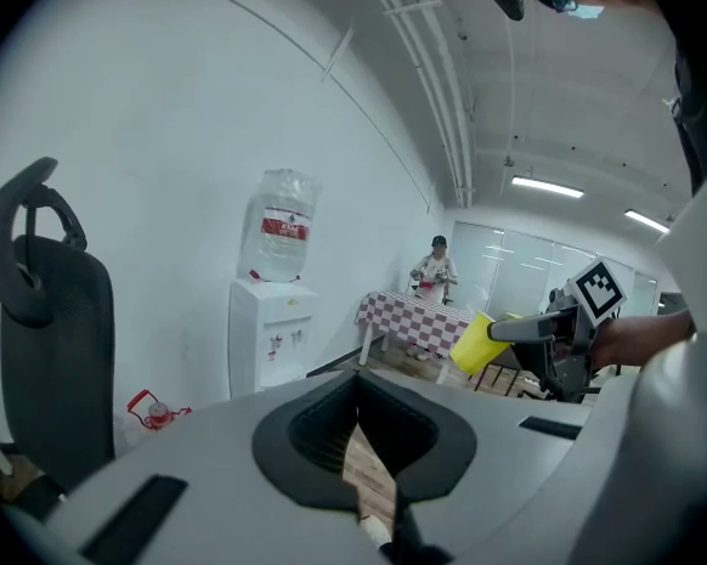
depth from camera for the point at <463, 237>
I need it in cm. About 335.2 cm from the camera.
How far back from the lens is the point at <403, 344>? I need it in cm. Close to 224.8 cm.
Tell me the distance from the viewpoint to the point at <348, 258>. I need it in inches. The camera is 52.5 in from the point at <348, 258>.
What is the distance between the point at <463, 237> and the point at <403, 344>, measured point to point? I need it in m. Close to 2.583 m.
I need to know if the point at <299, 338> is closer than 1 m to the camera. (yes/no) Yes
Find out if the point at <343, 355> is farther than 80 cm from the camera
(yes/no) Yes
